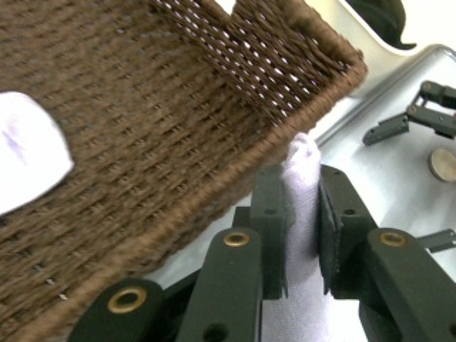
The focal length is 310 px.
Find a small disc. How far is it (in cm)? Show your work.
Pixel: (442, 164)
Endpoints: (443, 148), (443, 180)
Size in pixels = 180 - 148 = 32 px
Actual size ≈ 3.3 cm
Distance from the camera = focal length × actual size / size in pixels = 310 × 3.3 / 32 = 32.0 cm
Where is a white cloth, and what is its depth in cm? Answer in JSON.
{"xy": [301, 207], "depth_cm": 9.4}
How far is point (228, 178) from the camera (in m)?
0.12
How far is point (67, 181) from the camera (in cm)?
20.7
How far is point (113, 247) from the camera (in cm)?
20.1
